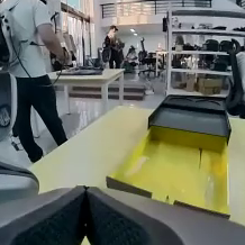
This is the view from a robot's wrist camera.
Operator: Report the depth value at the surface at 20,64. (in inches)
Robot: 38
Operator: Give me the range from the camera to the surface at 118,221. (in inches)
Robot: 3
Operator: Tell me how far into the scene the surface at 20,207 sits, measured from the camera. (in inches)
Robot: 3
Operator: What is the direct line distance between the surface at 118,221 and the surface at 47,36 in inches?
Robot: 45
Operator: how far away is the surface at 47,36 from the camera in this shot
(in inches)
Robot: 36
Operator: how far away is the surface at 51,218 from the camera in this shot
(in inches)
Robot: 3
